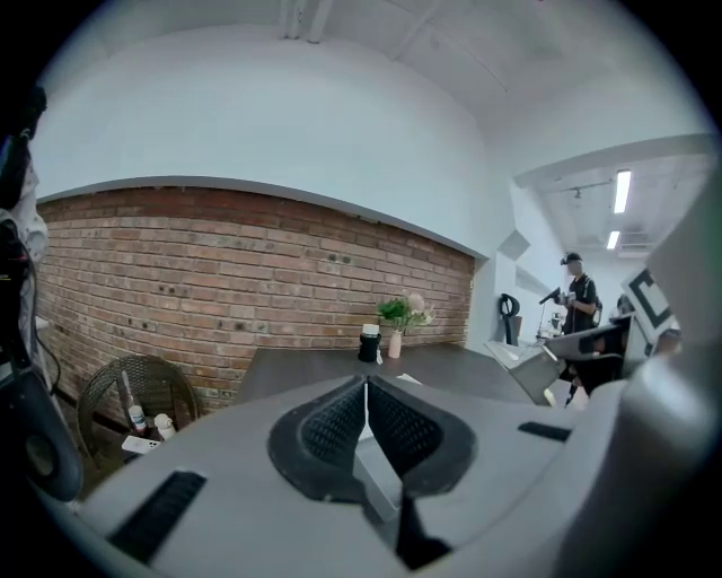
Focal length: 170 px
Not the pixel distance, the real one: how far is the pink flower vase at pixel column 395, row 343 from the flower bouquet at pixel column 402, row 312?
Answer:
158mm.
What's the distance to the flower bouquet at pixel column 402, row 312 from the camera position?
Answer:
771mm.
